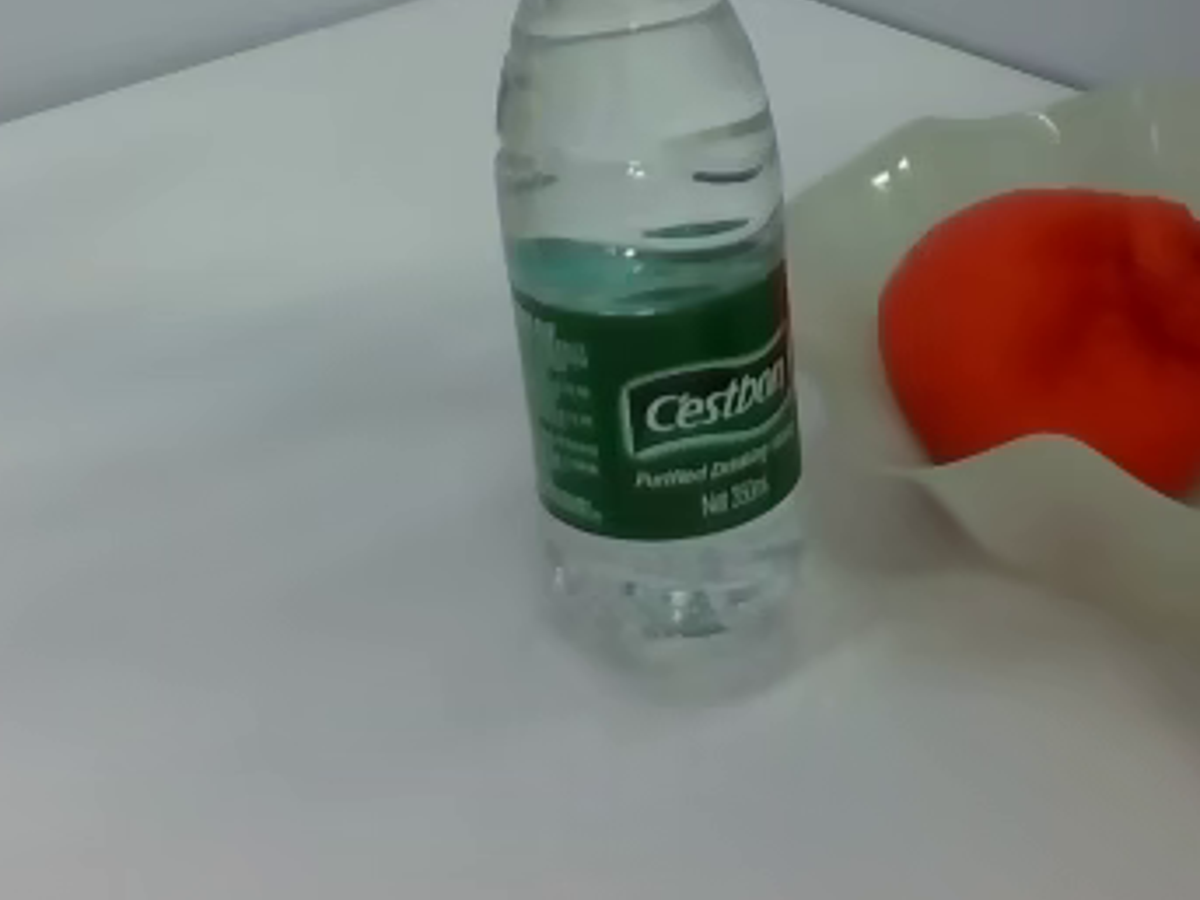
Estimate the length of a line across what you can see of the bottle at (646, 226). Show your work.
Real size: about 5.9 cm
Endpoints: (508, 244), (783, 210)
Size in the image = sqrt((783 - 508)^2 + (244 - 210)^2) = 277 px
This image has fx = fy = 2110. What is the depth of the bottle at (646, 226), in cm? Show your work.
Depth = focal length * real size / size in the image = 2110 * 5.9 / 277 = 44.9 cm
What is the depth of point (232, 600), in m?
0.540
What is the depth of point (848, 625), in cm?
49.1
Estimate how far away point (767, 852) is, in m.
0.425
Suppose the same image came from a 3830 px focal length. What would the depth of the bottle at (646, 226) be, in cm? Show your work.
Depth = focal length * real size / size in the image = 3830 * 5.9 / 277 = 81.6 cm
